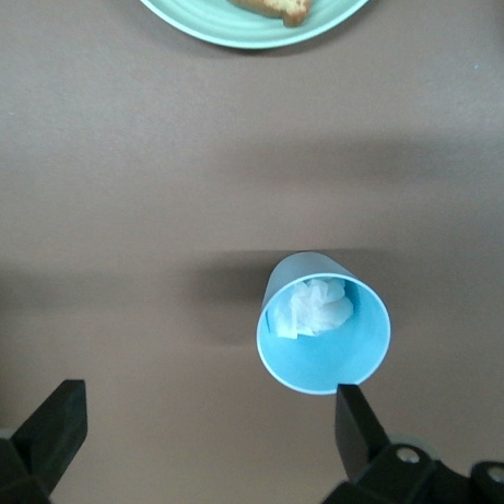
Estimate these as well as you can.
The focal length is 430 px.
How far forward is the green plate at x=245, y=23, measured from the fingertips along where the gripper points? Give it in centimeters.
12.0 centimeters or so.
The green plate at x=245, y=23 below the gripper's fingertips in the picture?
No.
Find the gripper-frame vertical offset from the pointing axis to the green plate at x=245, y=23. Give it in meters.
It's 0.194 meters up.
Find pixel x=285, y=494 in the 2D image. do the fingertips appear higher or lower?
The fingertips are higher in the 2D image.
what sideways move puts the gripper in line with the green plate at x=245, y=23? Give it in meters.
It's 0.014 meters right.
